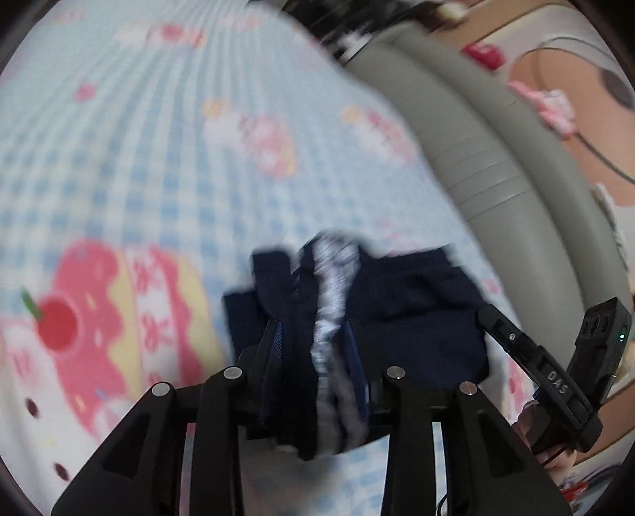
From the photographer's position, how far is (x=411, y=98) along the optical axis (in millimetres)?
666

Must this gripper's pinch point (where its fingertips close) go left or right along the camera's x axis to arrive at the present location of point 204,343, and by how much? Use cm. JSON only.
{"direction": "left", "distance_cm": 6.7}

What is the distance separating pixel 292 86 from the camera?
1.294 feet

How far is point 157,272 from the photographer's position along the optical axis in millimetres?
140

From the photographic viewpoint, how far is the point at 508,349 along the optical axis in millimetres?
113

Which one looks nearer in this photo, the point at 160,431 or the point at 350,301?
the point at 160,431

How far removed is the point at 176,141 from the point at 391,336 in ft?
0.849

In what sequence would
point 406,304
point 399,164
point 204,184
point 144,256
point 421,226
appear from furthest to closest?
point 399,164 > point 421,226 > point 204,184 > point 406,304 > point 144,256

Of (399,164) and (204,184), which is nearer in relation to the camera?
(204,184)

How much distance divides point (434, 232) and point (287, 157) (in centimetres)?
26.1

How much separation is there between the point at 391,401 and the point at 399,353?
0.282ft

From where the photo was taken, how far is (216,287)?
16.5 centimetres

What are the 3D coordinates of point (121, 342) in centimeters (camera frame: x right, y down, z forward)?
(-11.1, 4.6, 10.5)

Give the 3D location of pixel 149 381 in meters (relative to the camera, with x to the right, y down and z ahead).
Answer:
(-0.091, 0.066, 0.103)

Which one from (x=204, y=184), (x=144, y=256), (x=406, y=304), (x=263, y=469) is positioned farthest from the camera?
(x=204, y=184)

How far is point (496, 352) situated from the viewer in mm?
127

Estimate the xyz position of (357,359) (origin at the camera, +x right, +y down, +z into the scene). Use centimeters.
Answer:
(1.8, 3.7, 8.8)

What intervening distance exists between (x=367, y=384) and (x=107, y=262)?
0.533ft

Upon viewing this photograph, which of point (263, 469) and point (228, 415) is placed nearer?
point (228, 415)

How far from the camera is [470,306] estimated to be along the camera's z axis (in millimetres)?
163

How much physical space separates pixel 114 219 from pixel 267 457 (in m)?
0.192

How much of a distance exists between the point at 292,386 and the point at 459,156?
0.701 m

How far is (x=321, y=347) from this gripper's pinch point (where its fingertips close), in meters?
0.014

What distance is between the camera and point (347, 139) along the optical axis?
37.4cm

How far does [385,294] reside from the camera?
17.1cm

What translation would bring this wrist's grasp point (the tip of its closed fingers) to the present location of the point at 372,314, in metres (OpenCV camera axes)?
(0.042, 0.000, 0.030)

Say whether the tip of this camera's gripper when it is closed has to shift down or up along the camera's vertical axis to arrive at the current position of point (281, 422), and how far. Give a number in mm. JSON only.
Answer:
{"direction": "down", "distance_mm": 49}
